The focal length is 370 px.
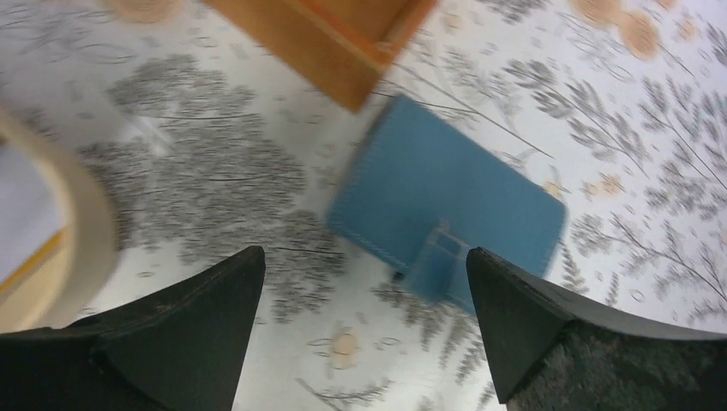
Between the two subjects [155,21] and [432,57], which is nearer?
[155,21]

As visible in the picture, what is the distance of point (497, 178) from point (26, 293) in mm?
197

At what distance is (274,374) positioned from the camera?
163mm

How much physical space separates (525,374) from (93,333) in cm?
9.6

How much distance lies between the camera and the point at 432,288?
0.157 metres

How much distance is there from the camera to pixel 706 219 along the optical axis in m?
0.233

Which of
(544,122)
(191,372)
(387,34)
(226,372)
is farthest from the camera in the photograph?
(544,122)

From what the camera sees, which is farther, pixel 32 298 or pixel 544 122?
pixel 544 122

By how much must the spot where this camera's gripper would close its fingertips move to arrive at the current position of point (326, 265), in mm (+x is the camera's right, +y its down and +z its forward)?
(-18, 8, 23)

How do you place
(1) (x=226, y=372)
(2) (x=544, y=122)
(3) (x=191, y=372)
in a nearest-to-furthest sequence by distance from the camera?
(3) (x=191, y=372) < (1) (x=226, y=372) < (2) (x=544, y=122)

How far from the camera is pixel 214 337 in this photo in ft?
0.336

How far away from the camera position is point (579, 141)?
0.213 meters

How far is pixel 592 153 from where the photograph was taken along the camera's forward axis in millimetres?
215

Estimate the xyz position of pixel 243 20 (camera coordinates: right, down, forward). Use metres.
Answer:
(-0.054, -0.083, 0.161)

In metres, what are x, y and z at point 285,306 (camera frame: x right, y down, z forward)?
(-0.037, 0.044, 0.166)

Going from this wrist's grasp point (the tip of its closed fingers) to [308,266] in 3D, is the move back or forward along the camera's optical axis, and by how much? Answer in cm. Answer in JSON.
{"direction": "forward", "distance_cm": 2.0}

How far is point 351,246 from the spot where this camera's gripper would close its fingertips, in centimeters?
2.7

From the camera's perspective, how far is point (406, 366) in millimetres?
178

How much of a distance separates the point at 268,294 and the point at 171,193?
6.1 centimetres

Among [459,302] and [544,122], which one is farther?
[544,122]

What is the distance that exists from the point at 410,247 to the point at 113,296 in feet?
0.405

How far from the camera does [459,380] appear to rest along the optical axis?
18.4 centimetres

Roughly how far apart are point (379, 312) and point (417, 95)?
0.111 m

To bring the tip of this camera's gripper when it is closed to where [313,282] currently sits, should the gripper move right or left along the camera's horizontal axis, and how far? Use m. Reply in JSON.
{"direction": "left", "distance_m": 0.024}

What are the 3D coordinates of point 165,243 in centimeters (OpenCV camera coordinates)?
(-8.5, 1.4, 15.6)

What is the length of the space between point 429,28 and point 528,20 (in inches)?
2.51

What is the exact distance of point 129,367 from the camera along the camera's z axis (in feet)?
0.217
